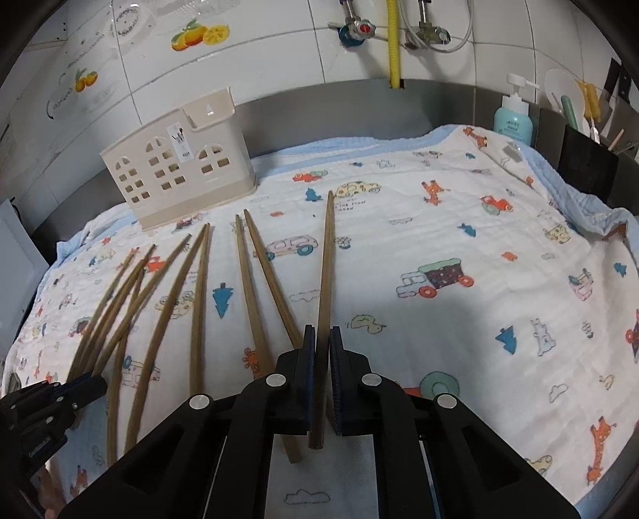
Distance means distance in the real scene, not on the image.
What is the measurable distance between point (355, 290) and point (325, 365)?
2.39 inches

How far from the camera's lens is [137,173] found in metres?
0.23

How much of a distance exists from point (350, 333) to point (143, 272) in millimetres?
233

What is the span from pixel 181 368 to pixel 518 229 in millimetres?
308

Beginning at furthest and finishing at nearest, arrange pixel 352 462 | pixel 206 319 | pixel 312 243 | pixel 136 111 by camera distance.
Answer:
1. pixel 136 111
2. pixel 312 243
3. pixel 206 319
4. pixel 352 462

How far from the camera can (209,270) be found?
0.20 m

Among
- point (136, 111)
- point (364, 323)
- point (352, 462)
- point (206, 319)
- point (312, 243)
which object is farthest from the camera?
point (136, 111)

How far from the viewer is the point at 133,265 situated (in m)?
0.24

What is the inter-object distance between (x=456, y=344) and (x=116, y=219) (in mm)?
541

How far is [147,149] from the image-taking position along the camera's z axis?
21.6 cm

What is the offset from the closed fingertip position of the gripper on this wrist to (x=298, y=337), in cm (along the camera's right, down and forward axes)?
(-1.3, 0.3, 1.5)

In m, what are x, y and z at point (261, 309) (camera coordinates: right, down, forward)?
(-0.040, 0.026, 0.166)

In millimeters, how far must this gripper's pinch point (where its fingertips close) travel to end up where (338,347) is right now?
34

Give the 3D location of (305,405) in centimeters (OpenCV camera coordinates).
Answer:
(-0.4, 3.8, 6.3)

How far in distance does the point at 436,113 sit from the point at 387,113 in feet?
0.34

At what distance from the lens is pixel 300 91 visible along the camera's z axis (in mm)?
315

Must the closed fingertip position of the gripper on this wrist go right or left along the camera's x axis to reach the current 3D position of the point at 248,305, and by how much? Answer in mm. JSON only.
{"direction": "left", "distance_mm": 51}

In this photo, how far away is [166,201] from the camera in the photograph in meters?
0.27

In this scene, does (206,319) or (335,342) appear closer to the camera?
(335,342)

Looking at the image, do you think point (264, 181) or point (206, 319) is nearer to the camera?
point (206, 319)

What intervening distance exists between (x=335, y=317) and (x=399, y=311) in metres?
0.04

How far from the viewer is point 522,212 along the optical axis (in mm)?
191

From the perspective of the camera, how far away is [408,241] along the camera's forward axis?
0.619ft

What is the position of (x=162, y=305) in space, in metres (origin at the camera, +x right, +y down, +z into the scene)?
(-0.139, 0.030, 0.185)

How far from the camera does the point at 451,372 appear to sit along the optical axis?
0.368 ft

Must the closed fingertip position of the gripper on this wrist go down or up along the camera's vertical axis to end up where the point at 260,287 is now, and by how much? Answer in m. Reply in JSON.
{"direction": "up", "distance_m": 0.025}

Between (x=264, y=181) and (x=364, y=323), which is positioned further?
(x=264, y=181)
